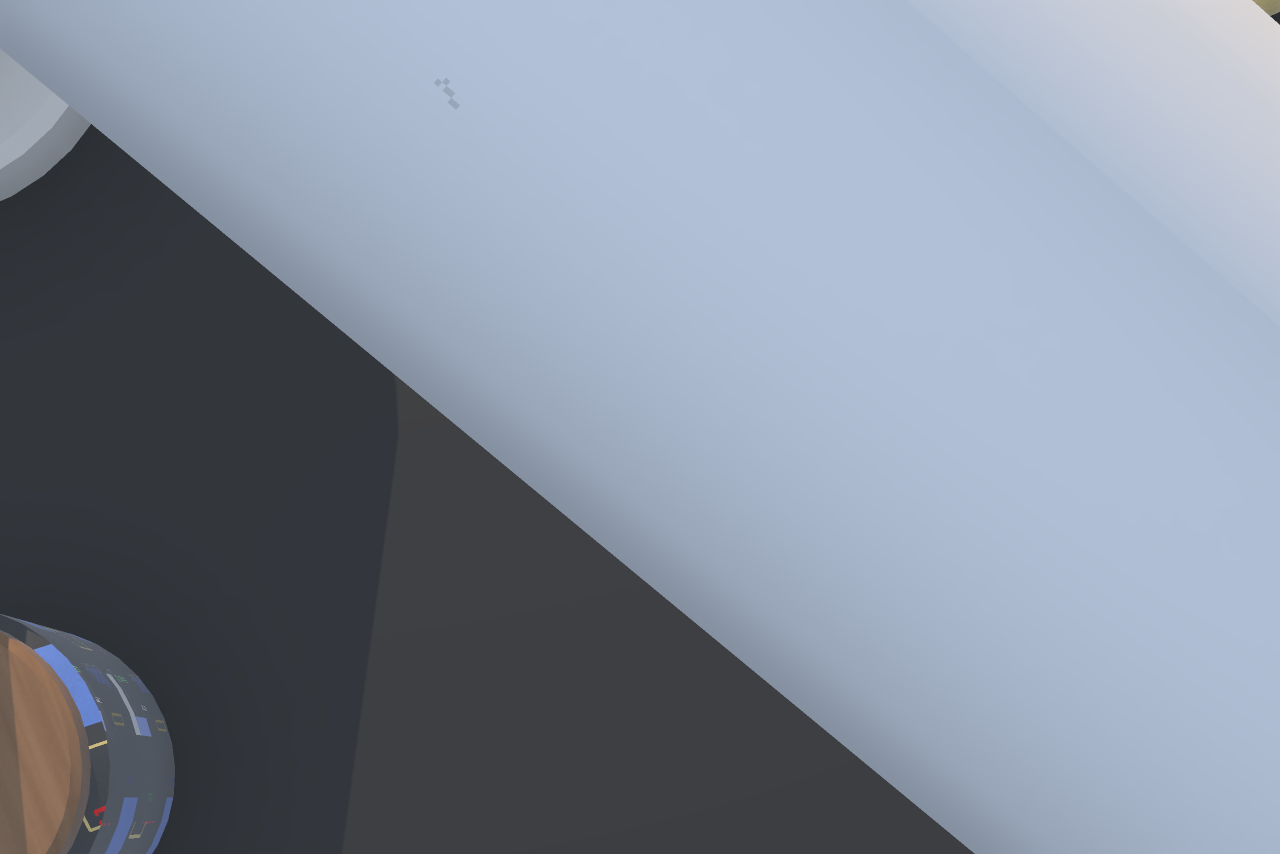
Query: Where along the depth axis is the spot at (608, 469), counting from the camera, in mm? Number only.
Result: 233
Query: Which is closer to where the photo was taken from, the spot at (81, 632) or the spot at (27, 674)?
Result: spot at (27, 674)
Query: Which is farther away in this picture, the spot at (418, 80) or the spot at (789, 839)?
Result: spot at (789, 839)
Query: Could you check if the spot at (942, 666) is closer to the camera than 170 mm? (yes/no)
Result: no
